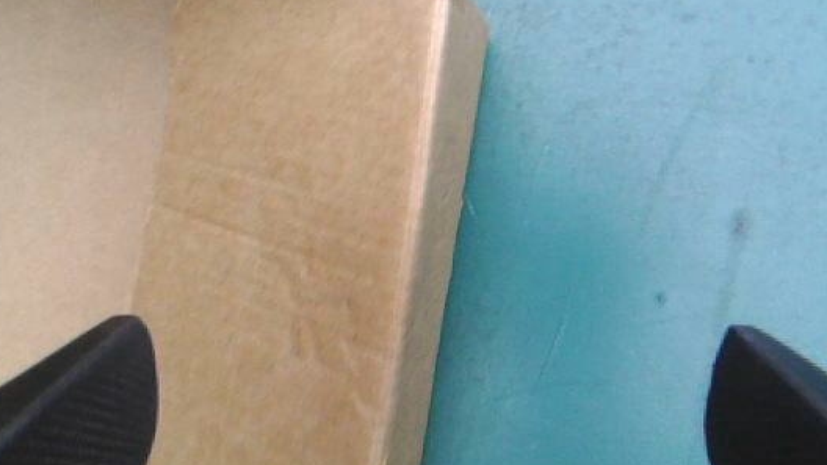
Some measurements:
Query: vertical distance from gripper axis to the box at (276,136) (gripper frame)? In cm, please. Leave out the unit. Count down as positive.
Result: -0.6
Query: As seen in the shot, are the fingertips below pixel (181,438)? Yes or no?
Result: no
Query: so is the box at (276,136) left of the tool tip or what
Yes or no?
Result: yes
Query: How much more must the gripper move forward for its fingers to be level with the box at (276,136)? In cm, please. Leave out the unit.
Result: 10.1
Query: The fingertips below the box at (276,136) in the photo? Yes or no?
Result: yes
